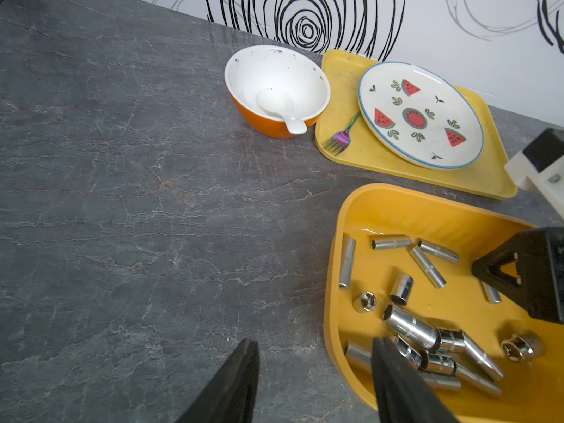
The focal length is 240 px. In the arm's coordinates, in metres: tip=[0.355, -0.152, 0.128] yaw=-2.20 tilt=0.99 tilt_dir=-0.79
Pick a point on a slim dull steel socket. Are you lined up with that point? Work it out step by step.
Slim dull steel socket: pixel (421, 259)
Where the gripper would land if lowered straight down: (279, 351)
Error right in the image ≈ 0.148 m
Error up in the image ≈ 0.083 m
Image right, in the arm's axes = (cos(yaw), sin(yaw)) = (cos(-2.20), sin(-2.20)) = (-0.589, -0.808)
Image up, in the arm's axes = (-sin(yaw), cos(yaw)) = (0.808, -0.589)
Move = error right * image right + error up * image up = 0.148 * (-0.589, -0.808) + 0.083 * (0.808, -0.589) = (-0.020, -0.168) m
New position = tip + move = (0.355, -0.152) + (-0.020, -0.168) = (0.335, -0.320) m
Distance to move = sqrt((-0.020)^2 + (-0.168)^2) = 0.169 m
Lined up (within 0.02 m)? 0.169 >= 0.02, so no
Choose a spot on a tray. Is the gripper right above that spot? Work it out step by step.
Tray: pixel (482, 178)
Where the gripper would land if lowered straight down: (279, 351)
Error right in the image ≈ 0.284 m
Error up in the image ≈ 0.211 m
Image right, in the arm's axes = (cos(yaw), sin(yaw)) = (cos(-2.20), sin(-2.20)) = (-0.589, -0.808)
Image up, in the arm's axes = (-sin(yaw), cos(yaw)) = (0.808, -0.589)
Move = error right * image right + error up * image up = 0.284 * (-0.589, -0.808) + 0.211 * (0.808, -0.589) = (0.003, -0.354) m
New position = tip + move = (0.355, -0.152) + (0.003, -0.354) = (0.358, -0.506) m
Distance to move = sqrt(0.003^2 + (-0.354)^2) = 0.354 m
Lined up (within 0.02 m)? 0.354 >= 0.02, so no
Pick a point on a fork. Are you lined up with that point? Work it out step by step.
Fork: pixel (339, 143)
Where the gripper would land if lowered straight down: (279, 351)
Error right in the image ≈ 0.060 m
Error up in the image ≈ 0.223 m
Image right, in the arm's axes = (cos(yaw), sin(yaw)) = (cos(-2.20), sin(-2.20)) = (-0.589, -0.808)
Image up, in the arm's axes = (-sin(yaw), cos(yaw)) = (0.808, -0.589)
Move = error right * image right + error up * image up = 0.060 * (-0.589, -0.808) + 0.223 * (0.808, -0.589) = (0.145, -0.180) m
New position = tip + move = (0.355, -0.152) + (0.145, -0.180) = (0.500, -0.332) m
Distance to move = sqrt(0.145^2 + (-0.180)^2) = 0.231 m
Lined up (within 0.02 m)? 0.231 >= 0.02, so no
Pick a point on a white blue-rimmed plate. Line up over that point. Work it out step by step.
White blue-rimmed plate: pixel (419, 115)
Where the gripper would land if lowered straight down: (279, 351)
Error right in the image ≈ 0.196 m
Error up in the image ≈ 0.306 m
Image right, in the arm's axes = (cos(yaw), sin(yaw)) = (cos(-2.20), sin(-2.20)) = (-0.589, -0.808)
Image up, in the arm's axes = (-sin(yaw), cos(yaw)) = (0.808, -0.589)
Move = error right * image right + error up * image up = 0.196 * (-0.589, -0.808) + 0.306 * (0.808, -0.589) = (0.132, -0.339) m
New position = tip + move = (0.355, -0.152) + (0.132, -0.339) = (0.487, -0.491) m
Distance to move = sqrt(0.132^2 + (-0.339)^2) = 0.364 m
Lined up before the move (within 0.02 m)? 0.364 >= 0.02, so no
